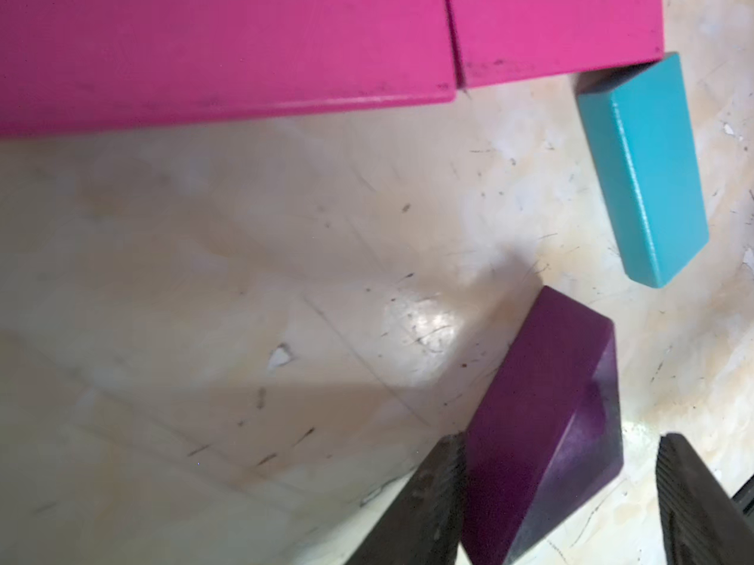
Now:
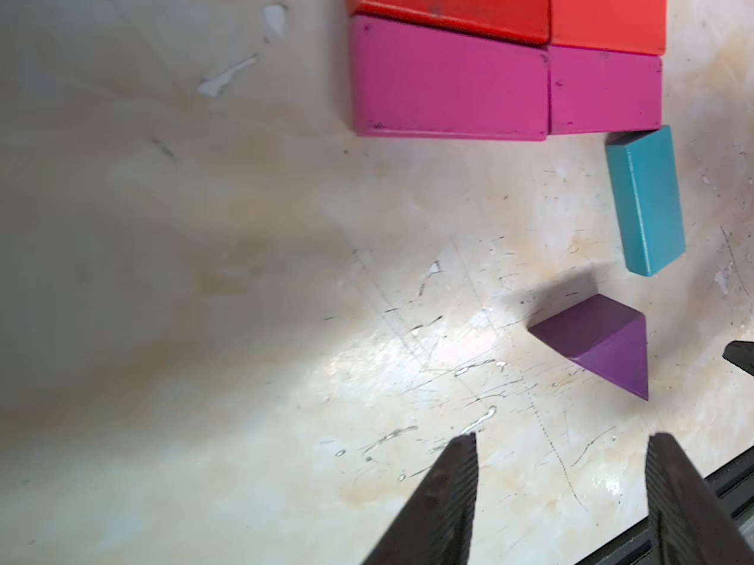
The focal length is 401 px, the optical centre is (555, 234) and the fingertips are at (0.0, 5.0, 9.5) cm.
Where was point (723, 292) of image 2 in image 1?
out of view
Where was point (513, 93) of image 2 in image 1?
[364, 10]
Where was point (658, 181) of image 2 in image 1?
[665, 142]
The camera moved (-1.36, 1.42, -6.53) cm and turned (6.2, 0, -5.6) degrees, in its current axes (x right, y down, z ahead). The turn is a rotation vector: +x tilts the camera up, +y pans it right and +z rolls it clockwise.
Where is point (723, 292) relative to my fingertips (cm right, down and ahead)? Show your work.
In image 1: out of view, so can't triangulate
Depth by eye ≈ 26.0 cm
Right of the camera ≈ 10.9 cm
Down from the camera ≈ 3.5 cm
Offset = (right, down, depth) - fingertips = (10.9, 3.5, 26.0) - (0.0, 5.0, 9.5) = (10.9, -1.5, 16.5) cm
Would closing now pinch that exact spot? no
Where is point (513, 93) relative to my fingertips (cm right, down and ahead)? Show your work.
In image 1: (364, 10)
Lens distortion: small
With the camera's turn undone = (364, 10) rotated by (-6.2, 0, 5.6) degrees = (394, 48)
Disparity in x = 394 - 513 = -119 px
Pixels from centre = 394 - 555 = -161 px
Depth = (focal length · move right - pixels from centre · move ahead) / disparity = (401 · (-1.36) - (-161) · (-6.53)) / (-119) = (-545.36 - 1051.33) / (-119) = -1596.69 / (-119) = 13.4 cm
Right of the camera ≈ -1.4 cm
Down from the camera ≈ -4.4 cm
Offset = (right, down, depth) - fingertips = (-1.4, -4.4, 13.4) - (0.0, 5.0, 9.5) = (-1.4, -9.4, 3.9) cm
Would closing now pinch that exact spot? no
